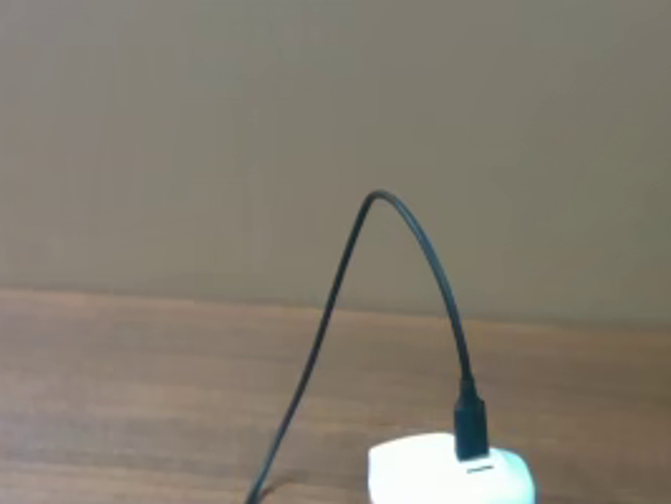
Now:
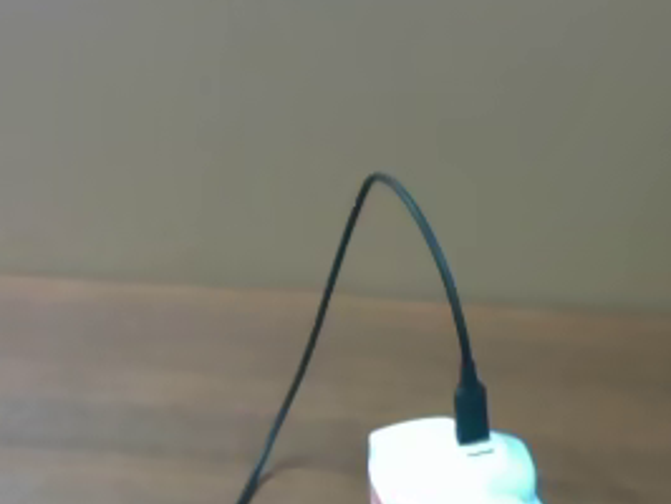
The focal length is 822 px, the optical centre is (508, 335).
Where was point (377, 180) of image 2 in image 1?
[378, 197]
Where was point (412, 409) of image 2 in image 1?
[412, 425]
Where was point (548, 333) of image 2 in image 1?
[547, 349]
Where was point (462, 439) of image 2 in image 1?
[462, 455]
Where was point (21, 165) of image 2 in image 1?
[24, 180]
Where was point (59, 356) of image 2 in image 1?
[60, 371]
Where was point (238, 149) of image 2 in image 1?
[240, 166]
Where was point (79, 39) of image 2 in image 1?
[83, 56]
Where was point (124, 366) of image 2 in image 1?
[125, 381]
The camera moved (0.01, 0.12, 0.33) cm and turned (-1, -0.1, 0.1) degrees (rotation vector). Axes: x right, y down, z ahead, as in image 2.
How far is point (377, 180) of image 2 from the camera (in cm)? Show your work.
Same point in image 1: (378, 197)
Lens distortion: small
Corrected for the turn = (378, 197) rotated by (1, 0.1, -0.1) degrees = (379, 182)
Shift in x = 379 − 377 = 2 px, too small to triangulate
Depth ≈ 61.9 cm
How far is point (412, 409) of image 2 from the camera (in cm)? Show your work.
Same point in image 1: (412, 425)
Lens distortion: small
Corrected for the turn = (412, 425) rotated by (1, 0.1, -0.1) degrees = (414, 411)
Shift in x = 414 − 412 = 2 px, too small to triangulate
Depth ≈ 49.8 cm
